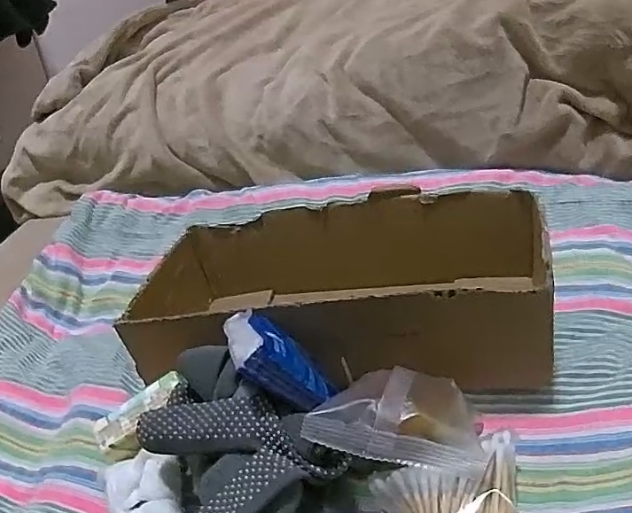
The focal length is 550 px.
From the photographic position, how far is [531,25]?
1.493 feet

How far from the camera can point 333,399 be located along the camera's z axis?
229mm

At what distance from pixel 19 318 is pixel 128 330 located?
25.3 cm

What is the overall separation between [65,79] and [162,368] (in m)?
0.664

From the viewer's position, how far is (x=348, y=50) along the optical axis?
57.0cm

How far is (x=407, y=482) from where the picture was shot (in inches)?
8.70

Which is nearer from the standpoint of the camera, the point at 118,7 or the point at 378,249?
the point at 378,249

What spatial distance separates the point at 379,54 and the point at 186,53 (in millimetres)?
336

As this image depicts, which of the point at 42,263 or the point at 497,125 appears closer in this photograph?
the point at 497,125

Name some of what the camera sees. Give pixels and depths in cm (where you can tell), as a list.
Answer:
- open cardboard box (413, 337): 27.2 cm
- crumpled tan duvet (502, 54): 45.7 cm
- green-yellow packet (139, 411)
- blue-and-white pack (285, 363): 23.7 cm
- white sock (144, 495): 25.4 cm
- clear zip bag (391, 421)

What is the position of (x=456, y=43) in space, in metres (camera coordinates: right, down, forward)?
(0.122, -0.205, 0.477)

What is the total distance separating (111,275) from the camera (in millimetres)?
526

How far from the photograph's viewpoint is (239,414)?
0.808 feet

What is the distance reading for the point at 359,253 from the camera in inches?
15.41

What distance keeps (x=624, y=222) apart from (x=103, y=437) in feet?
1.320

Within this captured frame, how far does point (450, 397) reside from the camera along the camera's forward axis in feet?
0.752

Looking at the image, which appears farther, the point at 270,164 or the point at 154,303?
the point at 270,164

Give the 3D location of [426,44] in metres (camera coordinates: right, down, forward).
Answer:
(0.098, -0.209, 0.496)
